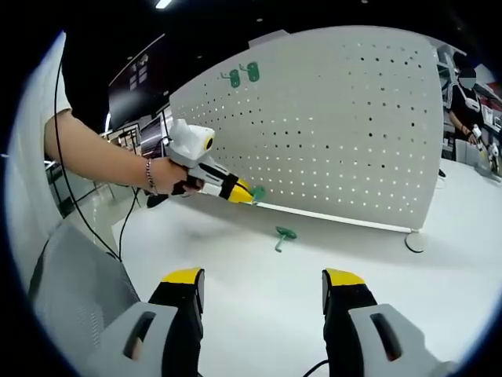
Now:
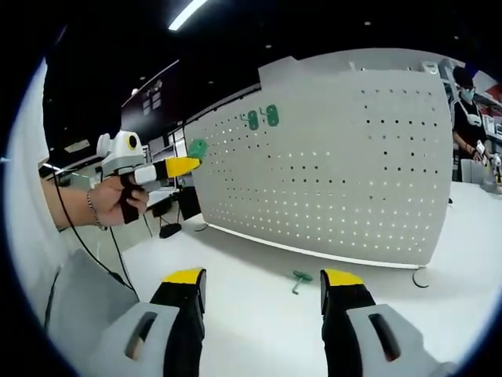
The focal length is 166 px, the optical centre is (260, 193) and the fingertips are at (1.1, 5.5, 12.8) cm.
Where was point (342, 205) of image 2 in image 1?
[326, 158]
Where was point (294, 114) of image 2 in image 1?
[276, 69]
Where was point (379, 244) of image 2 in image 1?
[367, 201]
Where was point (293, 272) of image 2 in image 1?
[277, 228]
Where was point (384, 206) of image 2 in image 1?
[372, 159]
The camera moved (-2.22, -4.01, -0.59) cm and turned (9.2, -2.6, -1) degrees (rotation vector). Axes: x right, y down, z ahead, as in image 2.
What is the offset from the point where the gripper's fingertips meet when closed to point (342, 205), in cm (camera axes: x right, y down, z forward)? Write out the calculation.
In image 1: (326, 158)
Lens distortion: too large to triangulate
Depth ≈ 28.6 cm
Right of the camera ≈ 15.4 cm
Down from the camera ≈ 2.3 cm
Offset = (right, down, depth) − fingertips = (15.4, 2.3, 28.6) − (1.1, 5.5, 12.8) = (14.3, -3.2, 15.8) cm
Is that point where the fingertips would close? no
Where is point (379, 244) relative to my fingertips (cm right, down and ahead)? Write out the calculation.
In image 1: (367, 201)
Lens distortion: too large to triangulate
Depth ≈ 25.6 cm
Right of the camera ≈ 23.5 cm
Down from the camera ≈ 10.2 cm
Offset = (right, down, depth) − fingertips = (23.5, 10.2, 25.6) − (1.1, 5.5, 12.8) = (22.4, 4.7, 12.8) cm
Is that point where the fingertips would close? no
